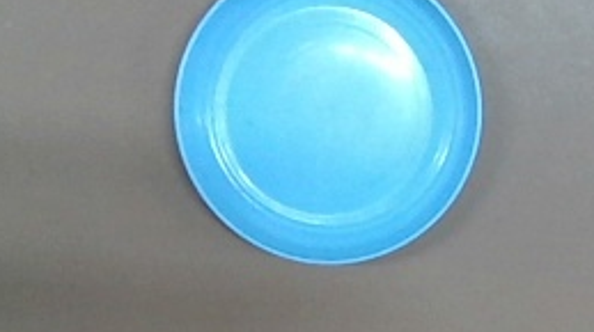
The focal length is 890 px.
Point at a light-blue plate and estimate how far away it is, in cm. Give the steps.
Location: (326, 85)
Edges: (175, 109), (480, 109)
Apparent size = 480 - 175 = 305 px
Real size ≈ 19.7 cm
Distance = focal length × real size / apparent size = 890 × 19.7 / 305 = 57.5 cm
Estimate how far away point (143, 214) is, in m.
0.602
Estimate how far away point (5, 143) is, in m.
0.589
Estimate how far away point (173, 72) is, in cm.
58.2
